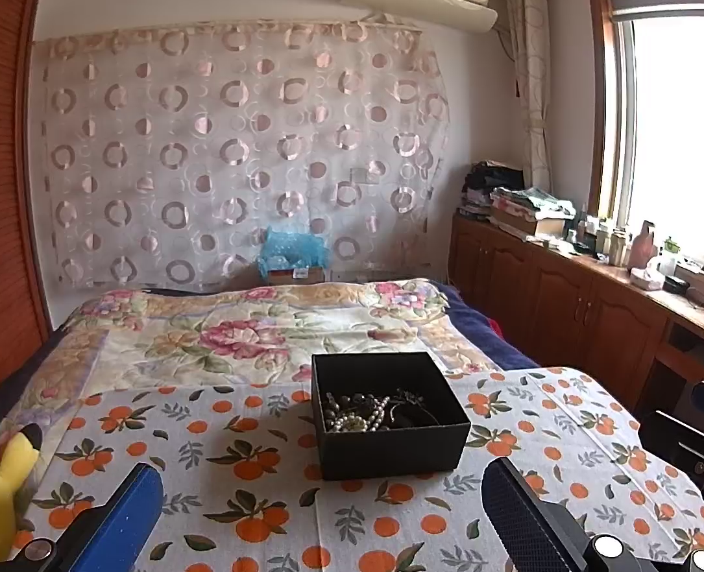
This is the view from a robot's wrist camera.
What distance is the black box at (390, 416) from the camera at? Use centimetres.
It's roughly 36.3 centimetres from the lens.
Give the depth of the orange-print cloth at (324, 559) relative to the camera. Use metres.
Around 0.237 metres.
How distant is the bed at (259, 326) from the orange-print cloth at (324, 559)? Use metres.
Close to 1.062 metres.
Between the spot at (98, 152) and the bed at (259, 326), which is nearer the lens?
The bed at (259, 326) is closest.
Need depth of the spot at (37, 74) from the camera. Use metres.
1.432 metres or so.
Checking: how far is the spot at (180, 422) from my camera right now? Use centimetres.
The camera is 36.8 centimetres from the spot at (180, 422).
